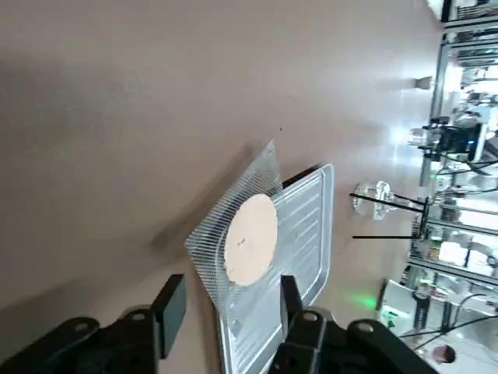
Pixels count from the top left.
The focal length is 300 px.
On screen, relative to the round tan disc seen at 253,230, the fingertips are lower.
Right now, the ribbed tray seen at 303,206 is 0.244 m from the gripper tips.
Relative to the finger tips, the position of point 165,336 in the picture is lower.
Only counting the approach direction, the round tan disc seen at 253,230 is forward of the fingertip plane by 0.120 m.
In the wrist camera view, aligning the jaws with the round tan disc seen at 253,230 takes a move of 0.009 m to the right and 0.000 m up.
